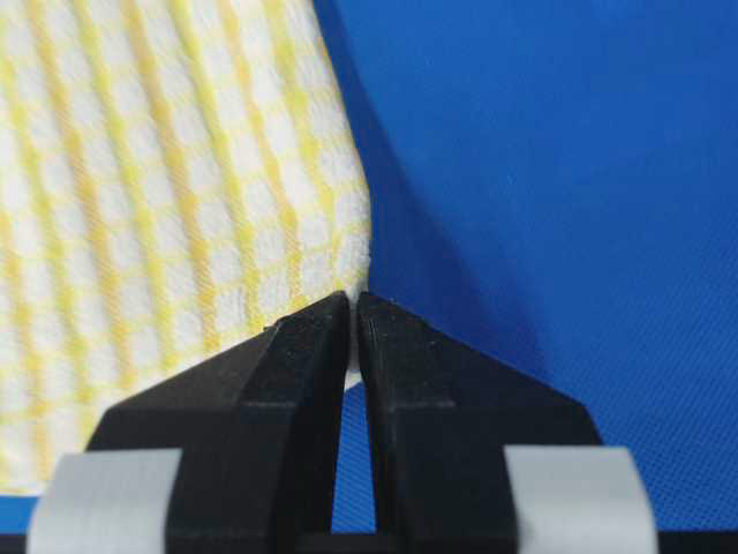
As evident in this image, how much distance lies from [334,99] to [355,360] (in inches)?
2.82

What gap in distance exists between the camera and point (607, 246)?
0.617 ft

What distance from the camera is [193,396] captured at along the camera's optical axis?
0.300ft

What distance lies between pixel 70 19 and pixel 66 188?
0.046 metres

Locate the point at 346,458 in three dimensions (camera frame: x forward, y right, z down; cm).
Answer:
(18.8, -0.4, 4.3)

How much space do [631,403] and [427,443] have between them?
0.116 metres

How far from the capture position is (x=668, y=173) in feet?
0.617

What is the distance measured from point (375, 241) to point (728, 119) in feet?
0.307

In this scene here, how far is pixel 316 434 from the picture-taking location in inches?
4.11

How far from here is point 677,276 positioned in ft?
0.606

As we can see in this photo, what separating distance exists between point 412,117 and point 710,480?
0.115 meters

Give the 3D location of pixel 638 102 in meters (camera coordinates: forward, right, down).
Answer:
(0.191, 0.070, -0.047)

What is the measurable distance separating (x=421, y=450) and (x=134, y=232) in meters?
0.128

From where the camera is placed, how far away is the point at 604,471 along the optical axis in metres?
0.078

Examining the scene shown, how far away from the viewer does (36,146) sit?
0.192 m

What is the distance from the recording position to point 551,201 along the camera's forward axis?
191mm

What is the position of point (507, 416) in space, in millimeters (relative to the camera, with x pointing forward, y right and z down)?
(86, 16, 15)

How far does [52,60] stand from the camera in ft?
0.642
